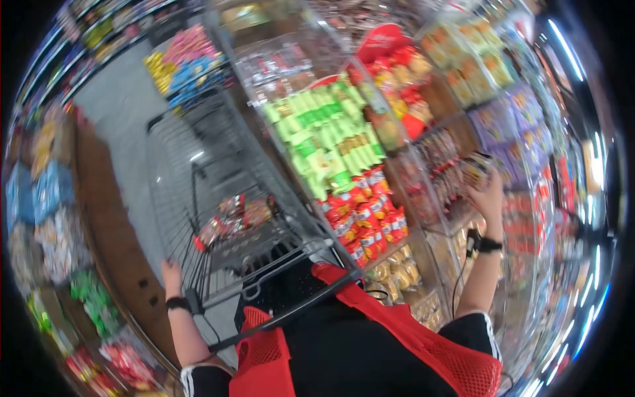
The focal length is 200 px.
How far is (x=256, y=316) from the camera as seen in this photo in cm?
43.0

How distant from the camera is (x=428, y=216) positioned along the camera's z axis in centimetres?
61.7

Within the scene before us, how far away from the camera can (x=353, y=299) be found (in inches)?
16.32

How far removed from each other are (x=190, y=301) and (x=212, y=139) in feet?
3.574

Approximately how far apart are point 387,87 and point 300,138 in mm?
290

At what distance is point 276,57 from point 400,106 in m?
0.521

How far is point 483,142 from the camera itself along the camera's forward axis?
0.493 m

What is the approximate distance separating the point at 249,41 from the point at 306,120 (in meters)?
0.858

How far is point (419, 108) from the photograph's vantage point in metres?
0.560

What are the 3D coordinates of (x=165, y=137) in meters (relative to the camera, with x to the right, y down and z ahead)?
(-0.673, -0.244, 0.732)

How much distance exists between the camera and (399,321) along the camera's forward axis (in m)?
0.281

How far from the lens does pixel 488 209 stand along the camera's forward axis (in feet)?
1.061

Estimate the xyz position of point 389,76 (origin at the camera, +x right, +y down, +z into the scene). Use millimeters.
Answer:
(235, -346, 515)

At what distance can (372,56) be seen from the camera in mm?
532

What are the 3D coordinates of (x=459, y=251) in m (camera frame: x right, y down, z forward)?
(0.489, 0.202, 0.520)

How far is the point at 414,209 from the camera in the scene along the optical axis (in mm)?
663

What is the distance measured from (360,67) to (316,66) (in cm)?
30.3

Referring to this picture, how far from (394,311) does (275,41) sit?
0.973m
